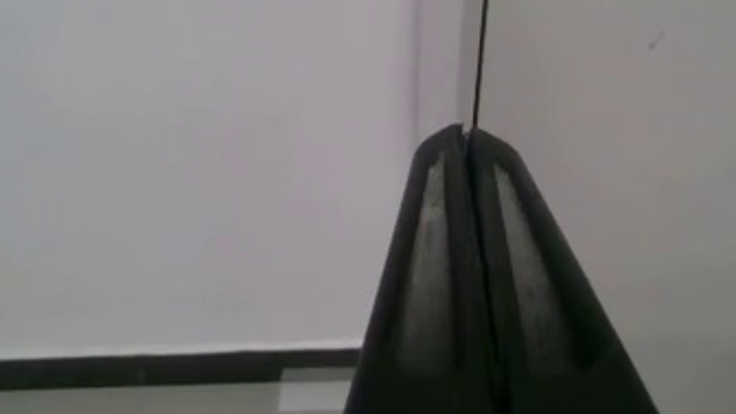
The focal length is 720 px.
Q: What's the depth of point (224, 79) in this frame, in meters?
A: 0.740
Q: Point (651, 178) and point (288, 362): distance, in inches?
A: 28.6
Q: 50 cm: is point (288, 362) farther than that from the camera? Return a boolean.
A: True
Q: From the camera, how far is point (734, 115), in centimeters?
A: 41.1
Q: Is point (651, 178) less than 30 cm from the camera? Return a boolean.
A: False
